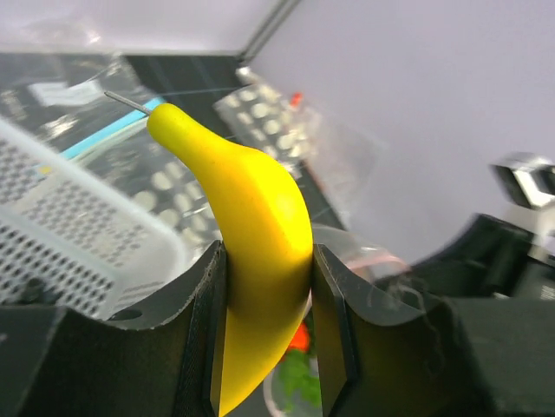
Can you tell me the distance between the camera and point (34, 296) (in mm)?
331

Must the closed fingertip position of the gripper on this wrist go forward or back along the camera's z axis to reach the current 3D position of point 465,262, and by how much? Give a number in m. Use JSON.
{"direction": "forward", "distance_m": 0.124}

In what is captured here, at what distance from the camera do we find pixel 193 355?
79 mm

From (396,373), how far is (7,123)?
15.47 inches

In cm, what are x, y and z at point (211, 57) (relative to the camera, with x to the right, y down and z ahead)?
(-14.4, -32.6, 72.5)

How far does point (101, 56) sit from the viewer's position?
1.682 feet

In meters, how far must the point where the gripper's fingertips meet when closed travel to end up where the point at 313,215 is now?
0.571

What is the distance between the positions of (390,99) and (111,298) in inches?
24.11

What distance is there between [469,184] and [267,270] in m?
0.658

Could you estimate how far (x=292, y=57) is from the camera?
0.783m

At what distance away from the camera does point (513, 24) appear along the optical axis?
21.41 inches

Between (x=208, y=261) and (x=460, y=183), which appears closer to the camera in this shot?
(x=208, y=261)

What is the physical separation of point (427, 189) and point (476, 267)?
469 mm

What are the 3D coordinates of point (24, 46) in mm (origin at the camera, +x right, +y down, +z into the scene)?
(-342, -220, 454)

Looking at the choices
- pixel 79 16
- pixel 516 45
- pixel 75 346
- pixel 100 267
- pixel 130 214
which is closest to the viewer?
pixel 75 346

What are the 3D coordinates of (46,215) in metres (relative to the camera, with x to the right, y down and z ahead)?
(-0.250, 0.005, 0.363)

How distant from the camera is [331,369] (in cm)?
9.4

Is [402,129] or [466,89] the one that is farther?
[402,129]

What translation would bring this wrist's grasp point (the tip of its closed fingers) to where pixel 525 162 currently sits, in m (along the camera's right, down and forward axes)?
(0.197, -0.055, 0.115)

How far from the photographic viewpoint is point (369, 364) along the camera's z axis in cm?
5.9

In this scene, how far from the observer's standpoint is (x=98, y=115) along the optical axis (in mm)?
474

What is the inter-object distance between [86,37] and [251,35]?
1.305ft

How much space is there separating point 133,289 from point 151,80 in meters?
0.382

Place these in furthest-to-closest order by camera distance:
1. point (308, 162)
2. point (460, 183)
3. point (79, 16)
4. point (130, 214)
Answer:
point (308, 162) > point (460, 183) > point (79, 16) > point (130, 214)

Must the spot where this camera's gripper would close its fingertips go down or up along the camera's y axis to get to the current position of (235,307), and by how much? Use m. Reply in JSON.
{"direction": "down", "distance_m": 0.019}

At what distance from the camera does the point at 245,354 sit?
0.137 meters

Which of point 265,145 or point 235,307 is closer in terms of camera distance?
point 235,307
